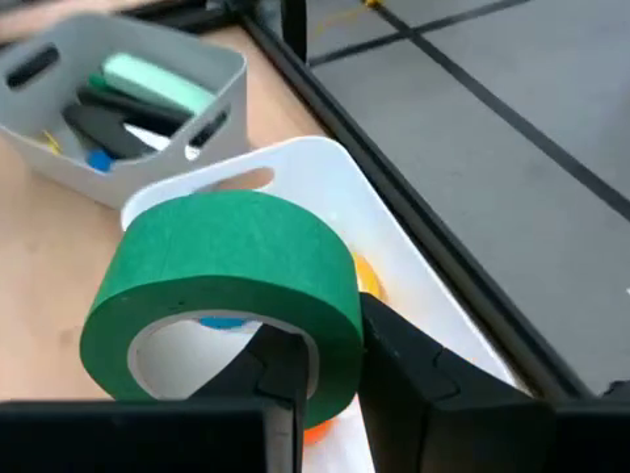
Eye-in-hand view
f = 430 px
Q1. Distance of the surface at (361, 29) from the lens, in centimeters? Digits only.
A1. 222.5

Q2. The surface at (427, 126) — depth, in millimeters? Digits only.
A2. 1761

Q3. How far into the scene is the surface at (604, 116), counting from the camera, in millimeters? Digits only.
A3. 1801

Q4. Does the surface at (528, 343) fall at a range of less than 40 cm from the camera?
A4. Yes.

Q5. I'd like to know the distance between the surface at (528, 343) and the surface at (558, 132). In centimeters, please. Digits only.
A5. 177.3

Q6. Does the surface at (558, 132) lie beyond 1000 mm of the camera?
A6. Yes.

